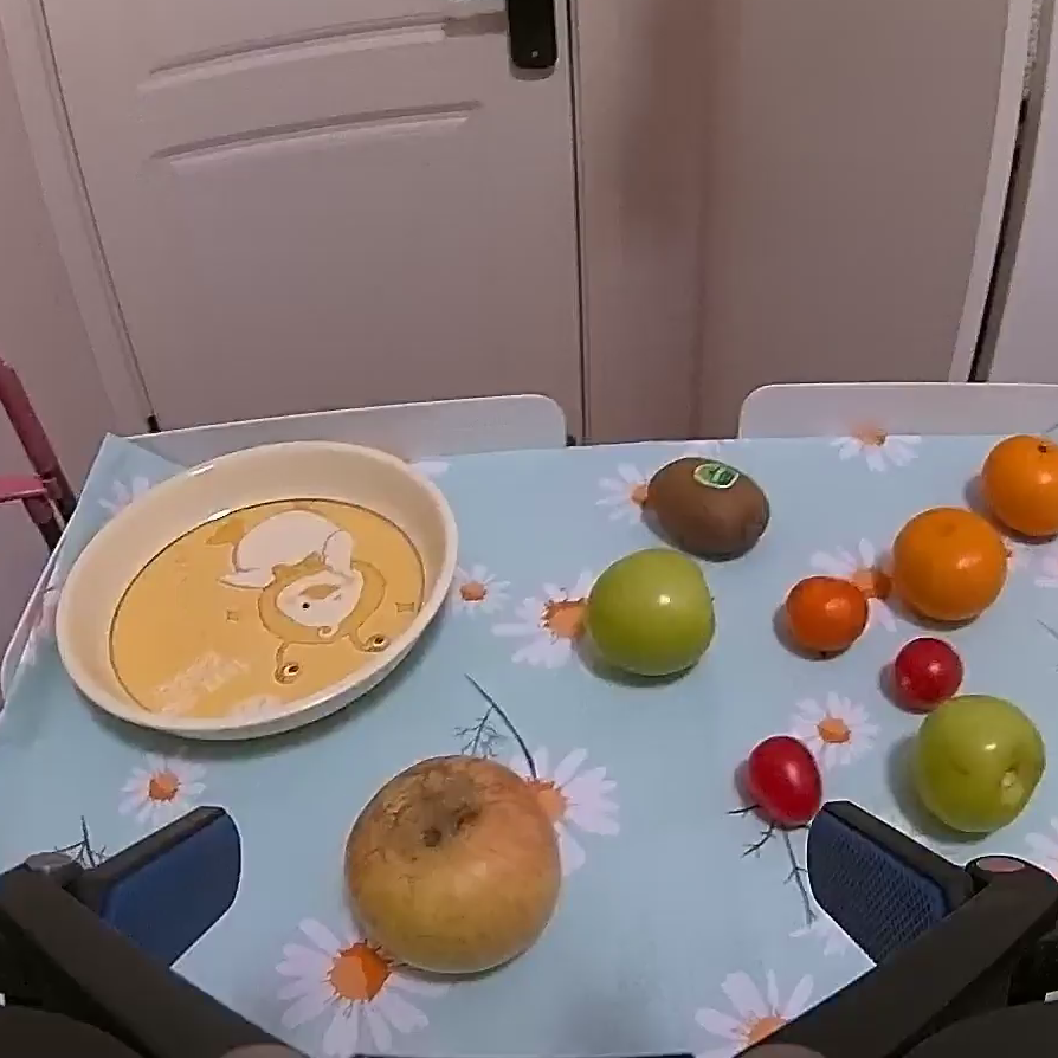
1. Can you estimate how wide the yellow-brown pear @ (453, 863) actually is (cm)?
7.0 centimetres.
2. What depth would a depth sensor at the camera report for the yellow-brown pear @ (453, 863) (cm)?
26.3 centimetres.
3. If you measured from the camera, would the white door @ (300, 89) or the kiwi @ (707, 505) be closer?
The kiwi.
